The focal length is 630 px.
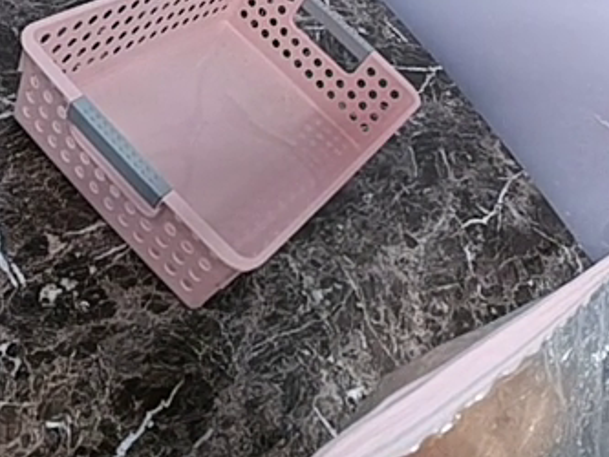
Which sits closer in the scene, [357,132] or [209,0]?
[209,0]

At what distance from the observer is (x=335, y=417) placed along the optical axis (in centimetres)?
42.8

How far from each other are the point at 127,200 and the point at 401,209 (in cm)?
29.2

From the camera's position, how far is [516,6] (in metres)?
0.78

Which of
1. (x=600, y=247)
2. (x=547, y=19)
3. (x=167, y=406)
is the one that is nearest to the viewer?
(x=167, y=406)

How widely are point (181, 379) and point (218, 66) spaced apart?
0.30 meters

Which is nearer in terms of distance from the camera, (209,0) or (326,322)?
(326,322)

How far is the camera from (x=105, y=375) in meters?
0.35

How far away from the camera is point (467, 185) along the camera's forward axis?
2.226ft

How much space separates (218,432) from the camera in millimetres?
375

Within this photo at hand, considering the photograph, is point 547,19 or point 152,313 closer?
point 152,313

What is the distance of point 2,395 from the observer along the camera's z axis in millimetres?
313

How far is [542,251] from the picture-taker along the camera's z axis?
2.284ft

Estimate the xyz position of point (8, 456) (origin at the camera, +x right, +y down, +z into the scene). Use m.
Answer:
(-0.158, 0.125, 0.298)

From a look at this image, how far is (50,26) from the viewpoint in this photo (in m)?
0.36

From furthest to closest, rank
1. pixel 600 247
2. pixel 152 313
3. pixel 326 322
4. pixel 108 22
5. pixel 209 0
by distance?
pixel 600 247, pixel 209 0, pixel 326 322, pixel 108 22, pixel 152 313

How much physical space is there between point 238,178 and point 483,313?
266mm

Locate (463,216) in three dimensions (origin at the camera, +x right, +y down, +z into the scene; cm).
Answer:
(16.6, -1.2, 64.3)

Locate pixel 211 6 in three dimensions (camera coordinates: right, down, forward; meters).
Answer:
(-0.085, -0.206, 0.554)

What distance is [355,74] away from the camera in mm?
565

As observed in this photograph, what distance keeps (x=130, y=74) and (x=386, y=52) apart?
366 mm

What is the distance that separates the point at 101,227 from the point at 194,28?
242 mm

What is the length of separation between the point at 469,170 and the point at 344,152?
19.0 cm
